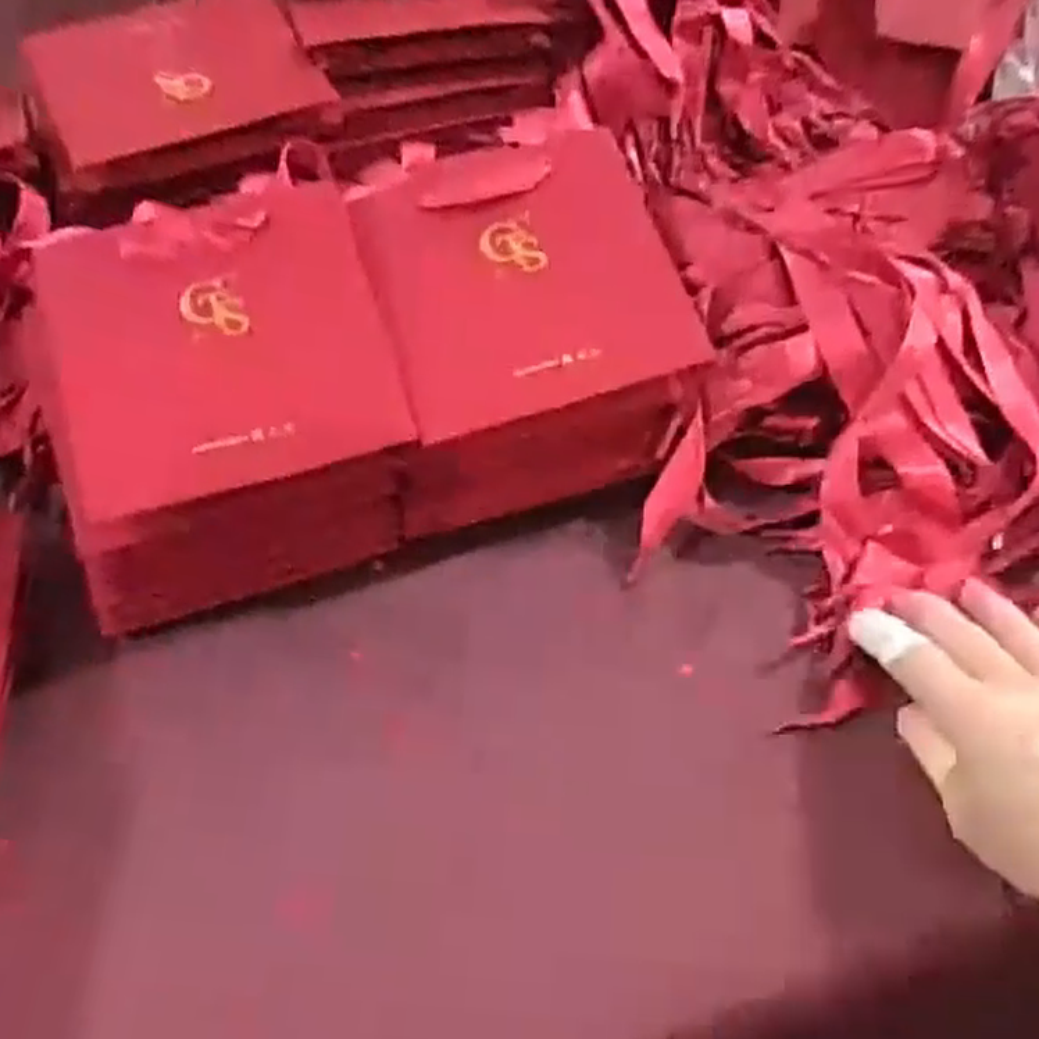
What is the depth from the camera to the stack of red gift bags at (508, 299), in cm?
49.7
